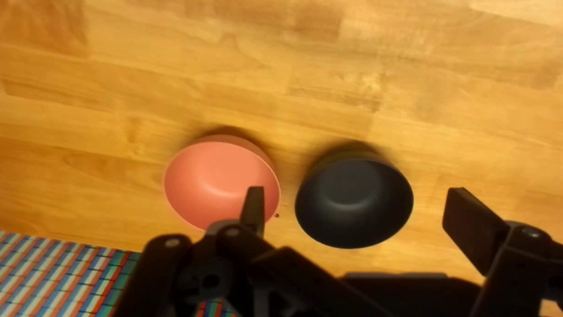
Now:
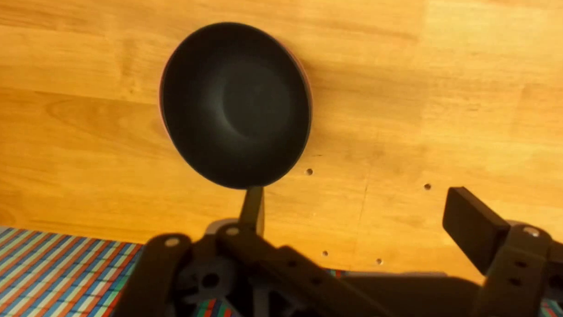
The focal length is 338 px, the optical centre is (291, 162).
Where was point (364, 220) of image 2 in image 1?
[316, 248]
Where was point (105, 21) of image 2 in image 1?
[114, 102]
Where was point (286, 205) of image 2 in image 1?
hidden
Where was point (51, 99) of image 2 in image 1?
[67, 152]
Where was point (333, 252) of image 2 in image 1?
hidden
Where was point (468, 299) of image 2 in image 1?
on the gripper
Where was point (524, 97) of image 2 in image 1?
[437, 182]
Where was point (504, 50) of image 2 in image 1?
[426, 152]
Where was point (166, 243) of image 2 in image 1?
on the gripper
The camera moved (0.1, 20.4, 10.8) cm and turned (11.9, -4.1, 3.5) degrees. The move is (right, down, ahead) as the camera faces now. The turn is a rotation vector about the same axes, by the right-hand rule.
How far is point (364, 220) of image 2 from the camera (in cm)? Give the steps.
Match in image 1: (316, 248)
Lens distortion: small
With the camera's turn undone = (316, 248) rotated by (-11.9, 4.1, -3.5) degrees = (352, 327)
Shift in y = 327 - 220 = 107 px
Pixels from centre = 327 - 162 = 165 px
Depth = (focal length · move down - pixels from centre · move ahead) / shift = (338 · 20.4 - 165 · 10.8) / 107 = (6895.2 - 1782) / 107 = 5113.2 / 107 = 47.8 cm
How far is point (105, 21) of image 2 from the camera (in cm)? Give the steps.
Match in image 1: (114, 102)
Lens distortion: small
With the camera's turn undone = (114, 102) rotated by (-11.9, 4.1, -3.5) degrees = (145, 183)
Shift in y = 183 - 21 = 162 px
Pixels from centre = 183 - 162 = 21 px
Depth = (focal length · move down - pixels from centre · move ahead) / shift = (338 · 20.4 - 21 · 10.8) / 162 = (6895.2 - 226.8) / 162 = 6668.4 / 162 = 41.2 cm
